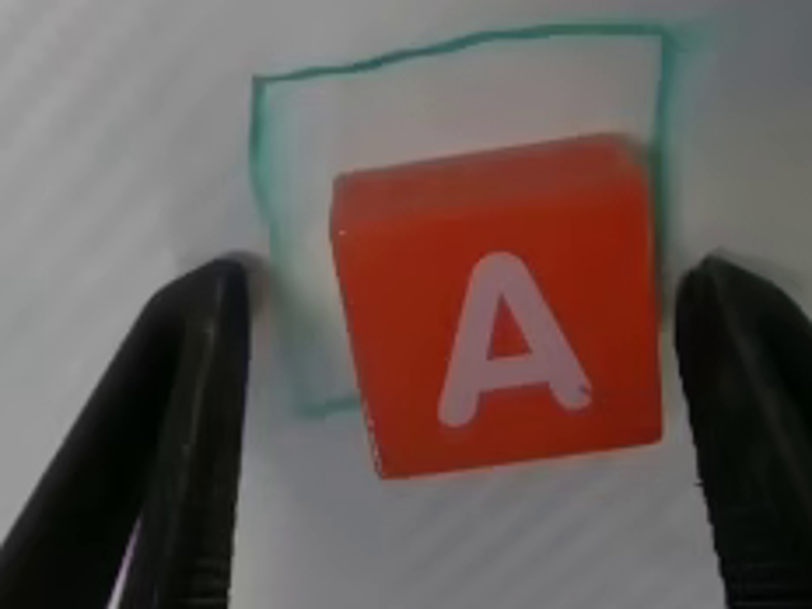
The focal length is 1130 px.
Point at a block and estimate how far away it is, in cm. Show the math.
Location: (495, 302)
Opposite edges: (480, 150), (523, 459)
Size in the image = sqrt((523 - 480)**2 + (459 - 150)**2) = 312 px
Physical size ~ 3.1 cm
Distance = focal length * physical size / size in the image = 1130 * 3.1 / 312 = 11.2 cm
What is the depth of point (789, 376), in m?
0.101
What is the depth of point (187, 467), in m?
0.093
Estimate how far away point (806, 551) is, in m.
0.085
